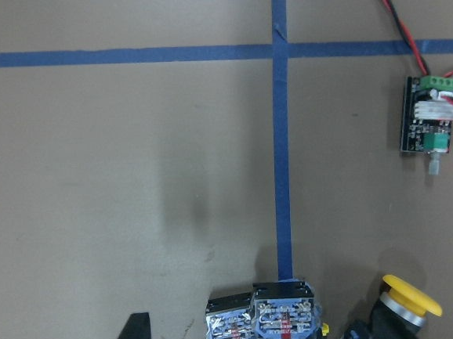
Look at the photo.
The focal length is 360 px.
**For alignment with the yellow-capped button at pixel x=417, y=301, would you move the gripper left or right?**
It's right for the yellow-capped button at pixel x=417, y=301.

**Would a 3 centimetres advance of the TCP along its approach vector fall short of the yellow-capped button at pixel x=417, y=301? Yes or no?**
Yes

